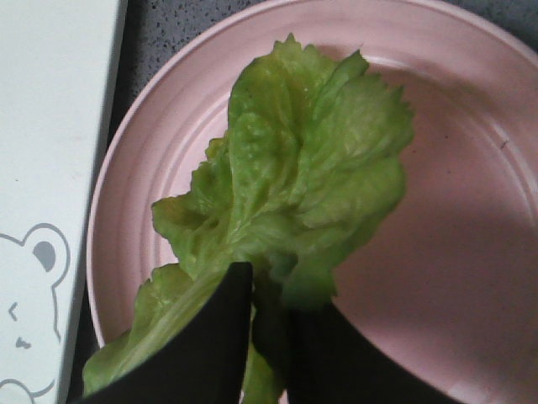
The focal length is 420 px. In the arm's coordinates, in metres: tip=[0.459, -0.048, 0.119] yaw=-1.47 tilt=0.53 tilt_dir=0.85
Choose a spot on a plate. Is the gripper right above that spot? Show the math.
Plate: at (440, 290)
Where the gripper would land: (268, 294)
Offset right in the picture ≈ 0.048 m
Offset up in the picture ≈ -0.006 m
Picture right, in the arm's axes = (cos(yaw), sin(yaw)) = (cos(-1.47), sin(-1.47)) = (0.101, -0.995)
Picture up, in the arm's axes = (-sin(yaw), cos(yaw)) = (0.995, 0.101)
Move = offset right * picture right + offset up * picture up = 0.048 * (0.101, -0.995) + (-0.006) * (0.995, 0.101) = (-0.001, -0.048) m
Goal = tip + move = (0.459, -0.048) + (-0.001, -0.048) = (0.458, -0.096) m
Length of the move = sqrt((-0.001)^2 + (-0.048)^2) = 0.048 m
Lined up (within 0.02 m)? 0.048 >= 0.02, so no
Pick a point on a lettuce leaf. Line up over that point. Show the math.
Lettuce leaf: at (299, 183)
Where the gripper would land: (268, 294)
Offset right in the picture ≈ 0.007 m
Offset up in the picture ≈ 0.032 m
Picture right, in the arm's axes = (cos(yaw), sin(yaw)) = (cos(-1.47), sin(-1.47)) = (0.101, -0.995)
Picture up, in the arm's axes = (-sin(yaw), cos(yaw)) = (0.995, 0.101)
Move = offset right * picture right + offset up * picture up = 0.007 * (0.101, -0.995) + 0.032 * (0.995, 0.101) = (0.033, -0.004) m
Goal = tip + move = (0.459, -0.048) + (0.033, -0.004) = (0.492, -0.052) m
Length of the move = sqrt(0.033^2 + (-0.004)^2) = 0.033 m
Already lined up (within 0.02 m)? 0.033 >= 0.02, so no
